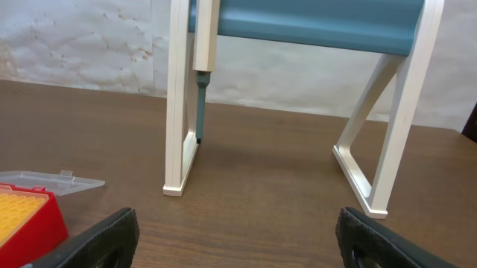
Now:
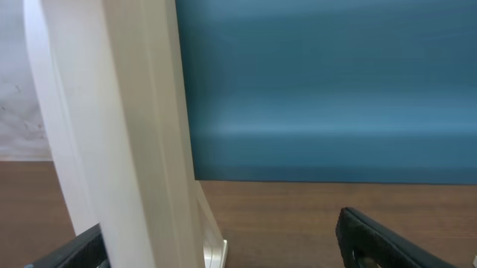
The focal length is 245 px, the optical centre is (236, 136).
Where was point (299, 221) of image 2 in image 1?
[249, 132]
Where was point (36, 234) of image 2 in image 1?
[68, 120]
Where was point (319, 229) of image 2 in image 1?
[260, 136]
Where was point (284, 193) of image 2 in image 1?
[242, 121]
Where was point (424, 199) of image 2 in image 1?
[323, 132]
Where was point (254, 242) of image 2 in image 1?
[221, 137]
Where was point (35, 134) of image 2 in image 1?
[57, 61]
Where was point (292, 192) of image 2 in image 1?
[247, 121]
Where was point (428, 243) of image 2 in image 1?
[318, 146]
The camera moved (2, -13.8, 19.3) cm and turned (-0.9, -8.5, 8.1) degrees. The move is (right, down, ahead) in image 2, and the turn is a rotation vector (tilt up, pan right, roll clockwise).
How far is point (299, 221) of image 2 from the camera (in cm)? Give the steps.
In image 1: (249, 132)
Lens distortion: small
Corrected for the turn = (249, 132) rotated by (0.9, 8.5, -8.1) degrees = (285, 124)
Shift in y = 124 - 221 = -97 px
Pixels from centre = 124 - 136 = -12 px
Depth = (focal length * move down - pixels from centre * move ahead) / shift = (245 * (-13.8) - (-12) * 19.3) / (-97) = (-3381 - (-231.6)) / (-97) = -3149.4 / (-97) = 32.5 cm
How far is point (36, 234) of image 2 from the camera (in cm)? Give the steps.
In image 1: (68, 120)
Lens distortion: small
Corrected for the turn = (68, 120) rotated by (0.9, 8.5, -8.1) degrees = (116, 137)
Shift in y = 137 - 234 = -97 px
Pixels from centre = 137 - 136 = 1 px
Depth = (focal length * move down - pixels from centre * move ahead) / shift = (245 * (-13.8) - 1 * 19.3) / (-97) = (-3381 - 19.3) / (-97) = -3400.3 / (-97) = 35.1 cm
